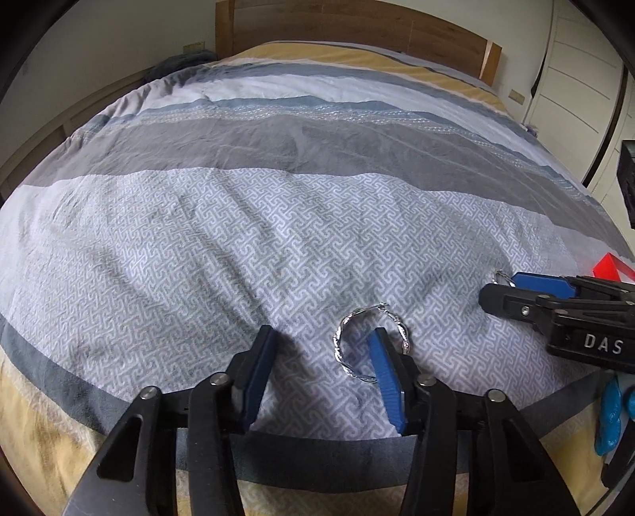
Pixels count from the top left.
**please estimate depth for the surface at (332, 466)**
Approximately 3in.

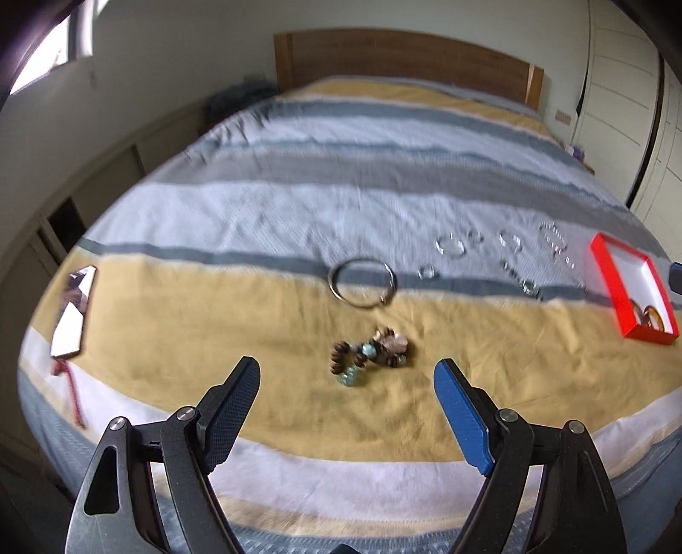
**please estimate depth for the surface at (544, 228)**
Approximately 14in.

